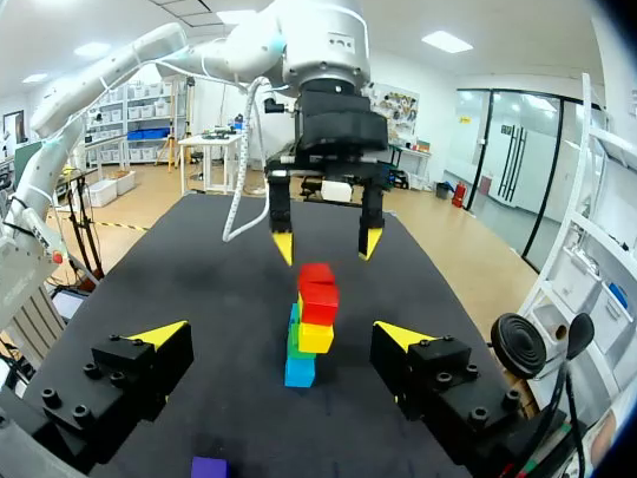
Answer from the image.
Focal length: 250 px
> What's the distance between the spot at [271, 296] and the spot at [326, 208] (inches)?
about 16.8 in
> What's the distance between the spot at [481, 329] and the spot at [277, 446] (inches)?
about 70.5 in
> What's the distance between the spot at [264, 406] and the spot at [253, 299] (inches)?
about 7.0 in
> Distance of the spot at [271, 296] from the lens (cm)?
about 38.2 cm
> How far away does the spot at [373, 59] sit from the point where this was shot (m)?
about 3.540 m
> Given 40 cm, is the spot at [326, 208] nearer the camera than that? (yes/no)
no
